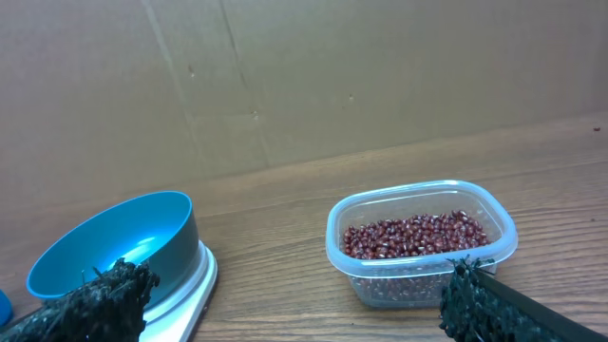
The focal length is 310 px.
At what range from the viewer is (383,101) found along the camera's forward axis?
574 millimetres

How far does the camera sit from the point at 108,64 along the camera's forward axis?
0.603m

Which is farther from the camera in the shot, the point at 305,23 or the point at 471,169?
the point at 305,23

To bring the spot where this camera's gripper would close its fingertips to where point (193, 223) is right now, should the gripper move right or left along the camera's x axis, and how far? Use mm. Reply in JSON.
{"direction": "left", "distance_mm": 121}

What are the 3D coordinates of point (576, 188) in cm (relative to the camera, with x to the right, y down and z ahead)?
(33.7, 2.4, 37.5)

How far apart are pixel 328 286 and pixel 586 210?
29.9 centimetres

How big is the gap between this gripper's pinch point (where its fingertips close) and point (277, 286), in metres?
0.274

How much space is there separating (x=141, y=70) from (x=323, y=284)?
1.759 feet

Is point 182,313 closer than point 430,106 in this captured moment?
Yes

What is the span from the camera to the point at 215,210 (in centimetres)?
54.7

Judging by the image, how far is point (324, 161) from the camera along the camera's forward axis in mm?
622

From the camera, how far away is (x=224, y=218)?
20.24 inches

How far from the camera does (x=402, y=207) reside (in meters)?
0.337

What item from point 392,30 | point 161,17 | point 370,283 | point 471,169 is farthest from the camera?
point 161,17

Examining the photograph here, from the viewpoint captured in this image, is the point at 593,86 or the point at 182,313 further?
the point at 593,86

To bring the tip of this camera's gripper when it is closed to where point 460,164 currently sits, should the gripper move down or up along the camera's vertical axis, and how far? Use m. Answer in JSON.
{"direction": "up", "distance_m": 0.042}

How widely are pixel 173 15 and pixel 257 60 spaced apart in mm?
170

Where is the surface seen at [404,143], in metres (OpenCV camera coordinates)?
(0.201, -0.050, 0.602)

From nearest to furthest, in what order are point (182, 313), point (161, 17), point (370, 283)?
point (370, 283), point (182, 313), point (161, 17)

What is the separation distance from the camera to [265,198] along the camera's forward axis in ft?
1.789

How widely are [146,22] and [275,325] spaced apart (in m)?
0.561

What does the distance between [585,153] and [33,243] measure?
3.159 ft

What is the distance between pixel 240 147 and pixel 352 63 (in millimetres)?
279

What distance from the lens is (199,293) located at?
0.338 meters

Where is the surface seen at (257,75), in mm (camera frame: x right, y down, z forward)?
(-82, -177, 581)

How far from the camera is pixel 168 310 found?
1.027 ft

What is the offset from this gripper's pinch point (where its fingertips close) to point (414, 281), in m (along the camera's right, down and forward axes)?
(0.093, 0.057, 0.157)
